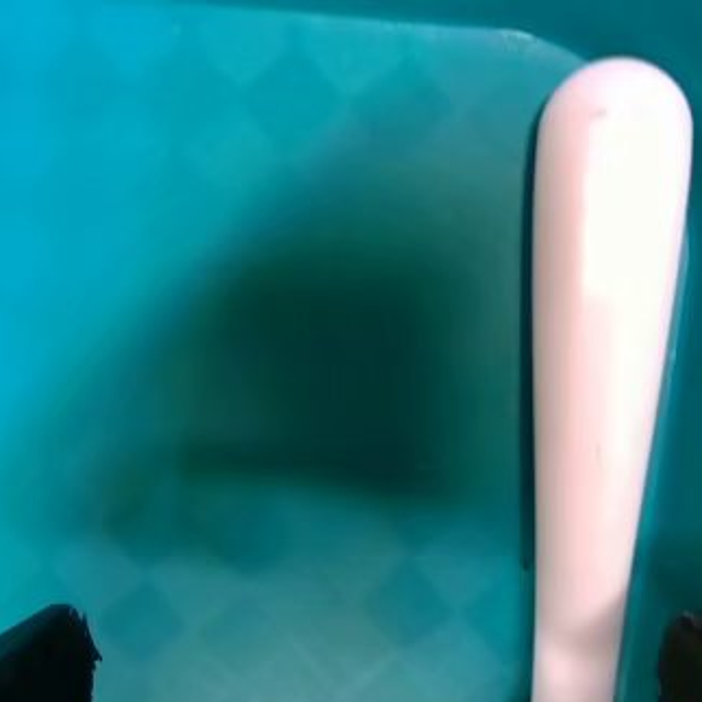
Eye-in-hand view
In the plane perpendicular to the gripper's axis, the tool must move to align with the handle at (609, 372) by 3.5 centimeters right and 3.0 centimeters up.
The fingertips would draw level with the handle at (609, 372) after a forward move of 2.4 centimeters.
